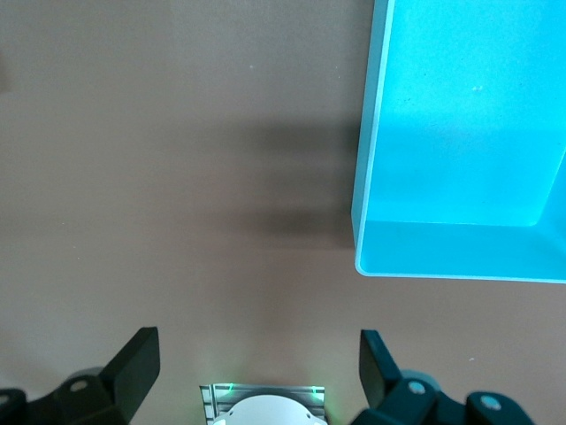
Q: How far from the camera would you say pixel [499, 264] is? Answer in a sentence.
A: From where the picture was taken, pixel [499, 264] is about 33.1 cm away.
Q: Find the difference in distance from the camera, pixel [242, 341] versus pixel [166, 244]. Answer in a sentence.
A: Behind pixel [166, 244], at a greater camera distance, sits pixel [242, 341], by 6.5 cm.
Q: Can the camera see the bin right now? Reply YES or NO.
A: YES
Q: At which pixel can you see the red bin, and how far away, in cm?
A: I can't spot any red bin.
